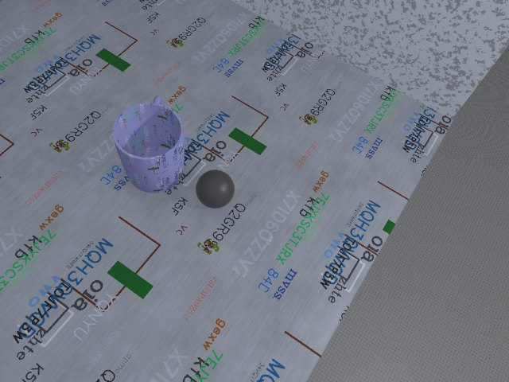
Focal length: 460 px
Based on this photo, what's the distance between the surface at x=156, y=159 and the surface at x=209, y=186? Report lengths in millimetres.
84
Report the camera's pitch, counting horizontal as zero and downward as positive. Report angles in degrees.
61
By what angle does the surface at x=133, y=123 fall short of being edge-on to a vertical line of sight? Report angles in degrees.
1
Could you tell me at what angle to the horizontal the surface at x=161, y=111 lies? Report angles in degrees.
89
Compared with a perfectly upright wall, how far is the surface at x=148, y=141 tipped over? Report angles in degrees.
5
